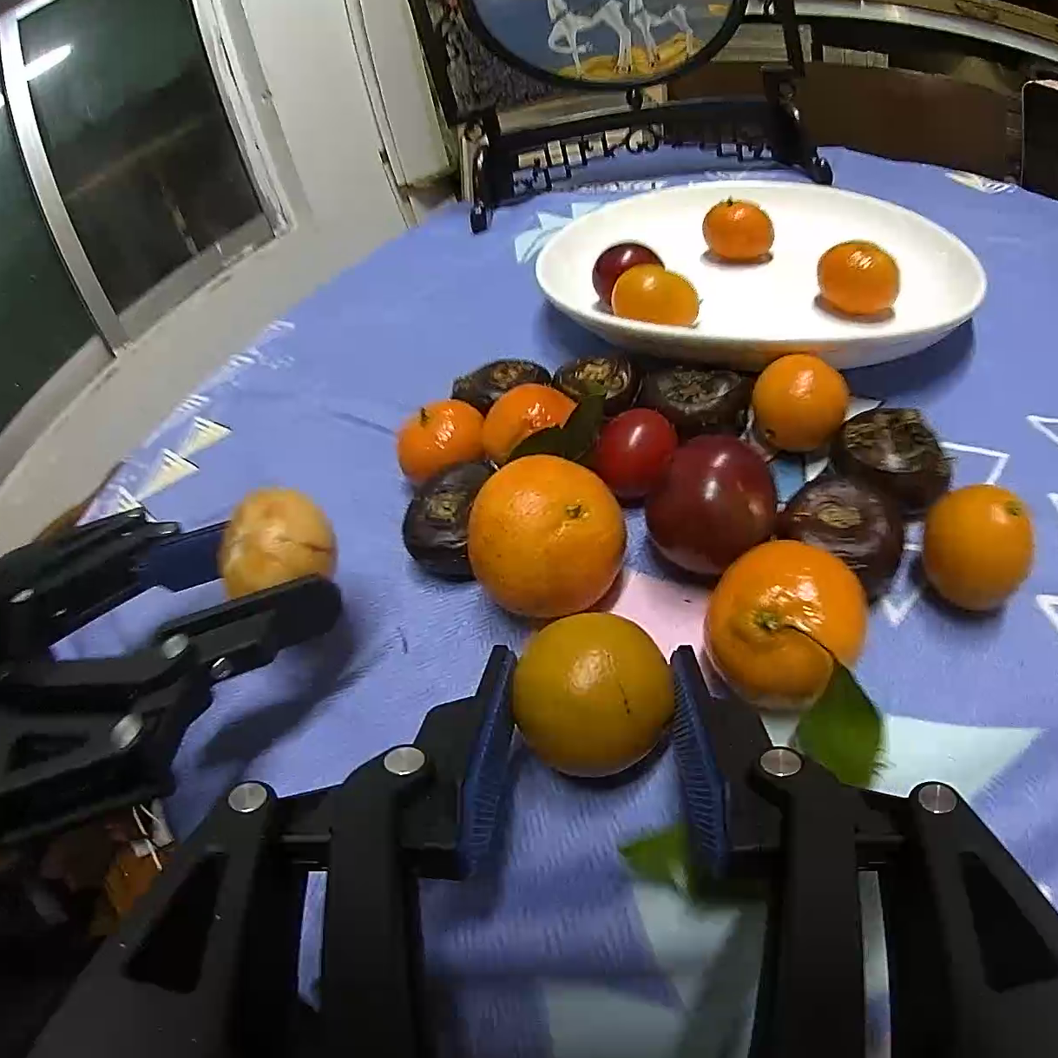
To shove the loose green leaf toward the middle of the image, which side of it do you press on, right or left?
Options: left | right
right
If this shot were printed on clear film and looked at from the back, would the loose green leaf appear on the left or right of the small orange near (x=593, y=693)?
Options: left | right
left
